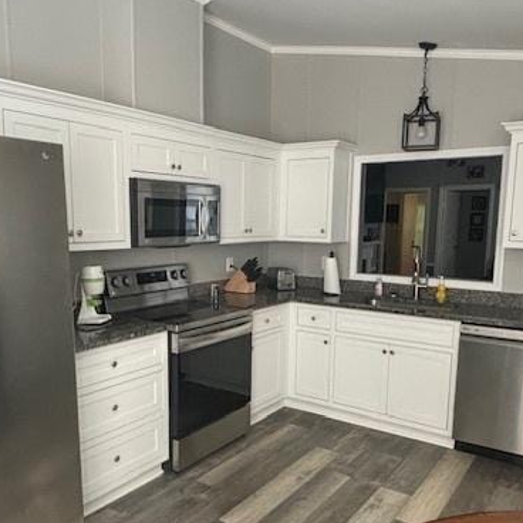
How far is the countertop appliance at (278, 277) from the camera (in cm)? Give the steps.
Edges: (259, 278), (297, 280)
Real size ~ 33.5 cm
Size in the image = sqrt((297 - 259)**2 + (280 - 278)**2) = 38 px
Focal length ~ 520 px
Distance from the camera = focal length * real size / size in the image = 520 * 33.5 / 38 = 458.4 cm
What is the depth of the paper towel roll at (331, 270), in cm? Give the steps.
Edges: (331, 250), (331, 296)
Real size ~ 38.7 cm
Size in the image = 296 - 250 = 46 px
Distance from the camera = focal length * real size / size in the image = 520 * 38.7 / 46 = 437.5 cm
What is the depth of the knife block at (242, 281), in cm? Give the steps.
Edges: (225, 283), (256, 283)
Real size ~ 25.2 cm
Size in the image = 256 - 225 = 31 px
Distance from the camera = focal length * real size / size in the image = 520 * 25.2 / 31 = 422.7 cm
